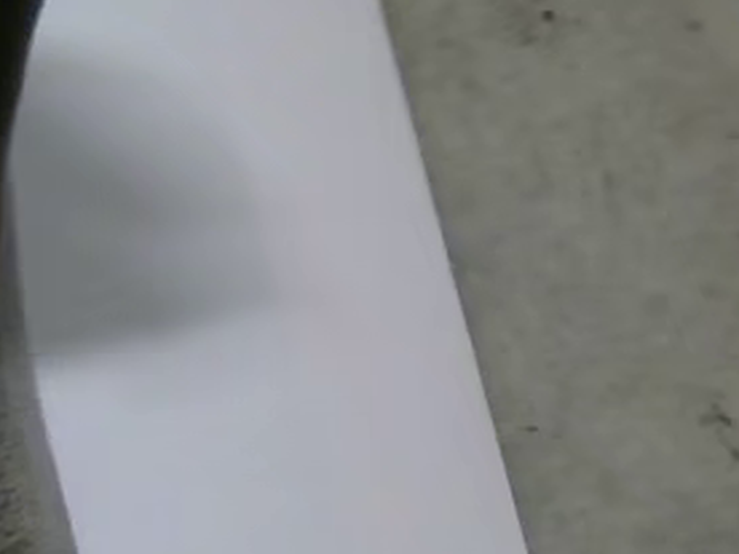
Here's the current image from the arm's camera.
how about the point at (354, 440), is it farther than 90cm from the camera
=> no
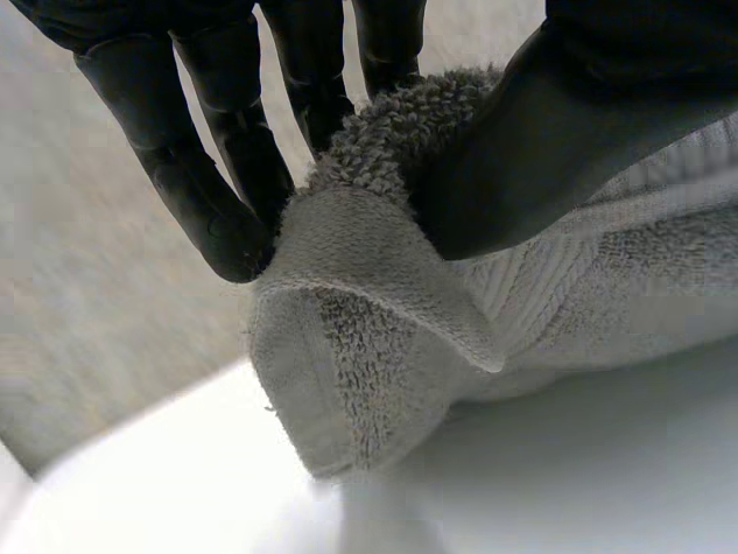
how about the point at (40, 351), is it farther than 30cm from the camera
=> yes
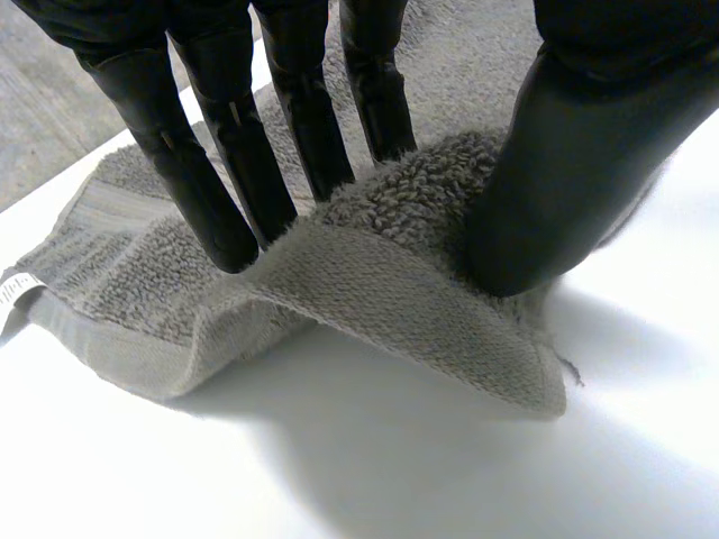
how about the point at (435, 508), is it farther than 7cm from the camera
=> yes
